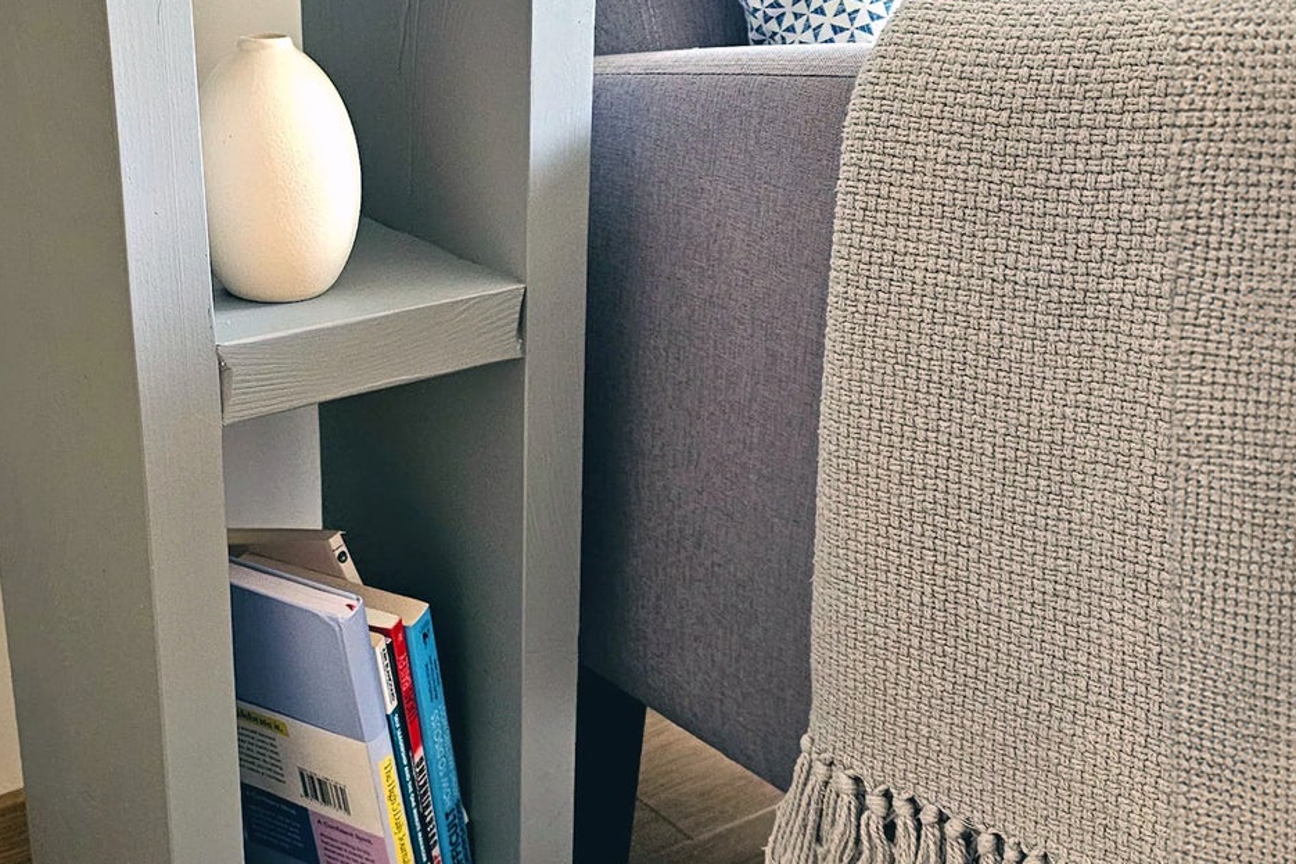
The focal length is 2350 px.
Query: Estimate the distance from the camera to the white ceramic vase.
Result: 44.7 inches
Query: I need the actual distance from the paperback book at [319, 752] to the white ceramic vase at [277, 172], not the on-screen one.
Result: 12.7 inches
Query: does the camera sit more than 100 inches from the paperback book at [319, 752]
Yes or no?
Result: no
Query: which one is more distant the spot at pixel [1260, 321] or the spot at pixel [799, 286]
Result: the spot at pixel [799, 286]
